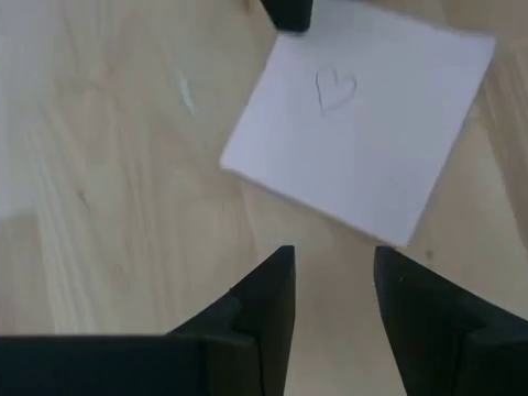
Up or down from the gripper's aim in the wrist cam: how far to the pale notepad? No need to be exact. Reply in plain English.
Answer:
Relative to where the jaws point in the wrist view, the pale notepad is 0.04 meters up.
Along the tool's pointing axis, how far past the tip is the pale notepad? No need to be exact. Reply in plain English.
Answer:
The forward offset of the pale notepad from the gripper's fingertips along the approach axis is 0.04 meters.
